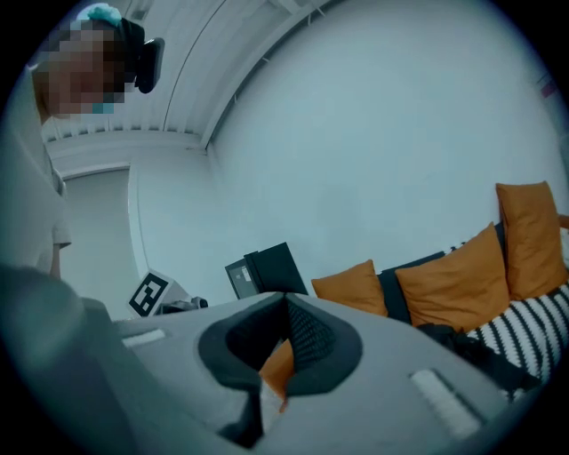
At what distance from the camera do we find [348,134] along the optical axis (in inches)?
25.98

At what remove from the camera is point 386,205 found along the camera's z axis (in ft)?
2.004

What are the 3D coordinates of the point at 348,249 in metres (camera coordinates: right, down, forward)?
(0.393, 0.135, 0.772)

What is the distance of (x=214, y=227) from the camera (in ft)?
4.871

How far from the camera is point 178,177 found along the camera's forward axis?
1.333 m

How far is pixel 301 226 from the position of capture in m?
0.959

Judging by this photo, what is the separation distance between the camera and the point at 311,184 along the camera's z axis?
0.864 m

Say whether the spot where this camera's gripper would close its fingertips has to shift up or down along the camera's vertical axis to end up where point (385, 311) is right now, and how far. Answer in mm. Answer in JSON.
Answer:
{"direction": "down", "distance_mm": 375}

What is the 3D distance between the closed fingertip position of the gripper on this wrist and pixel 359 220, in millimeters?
753

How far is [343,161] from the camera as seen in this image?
2.345 ft

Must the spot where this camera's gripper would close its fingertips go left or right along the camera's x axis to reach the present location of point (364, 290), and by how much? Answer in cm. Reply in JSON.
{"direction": "right", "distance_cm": 42.0}

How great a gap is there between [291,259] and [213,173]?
1548 mm

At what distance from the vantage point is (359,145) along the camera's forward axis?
0.637 meters

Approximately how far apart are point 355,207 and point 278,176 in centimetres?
61.8

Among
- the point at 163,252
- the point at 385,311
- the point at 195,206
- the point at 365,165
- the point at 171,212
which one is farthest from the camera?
the point at 195,206

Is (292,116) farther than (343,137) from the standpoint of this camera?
Yes

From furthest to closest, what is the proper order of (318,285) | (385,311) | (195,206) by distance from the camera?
(195,206)
(318,285)
(385,311)

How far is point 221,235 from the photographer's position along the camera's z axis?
59.63 inches

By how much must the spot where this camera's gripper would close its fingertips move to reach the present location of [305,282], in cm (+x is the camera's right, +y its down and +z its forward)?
(16.9, 38.2, 90.5)

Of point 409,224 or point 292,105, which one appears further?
point 292,105

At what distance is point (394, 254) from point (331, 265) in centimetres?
39.5

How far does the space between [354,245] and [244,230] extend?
3.541ft

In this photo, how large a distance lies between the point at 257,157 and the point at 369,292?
131.5cm

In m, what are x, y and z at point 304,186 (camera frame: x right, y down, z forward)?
(0.135, -0.285, 0.898)

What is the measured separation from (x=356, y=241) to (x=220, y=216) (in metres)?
1.506

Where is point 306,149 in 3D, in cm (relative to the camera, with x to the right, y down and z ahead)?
(14.8, -53.9, 84.8)

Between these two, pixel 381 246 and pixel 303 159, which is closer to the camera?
pixel 381 246
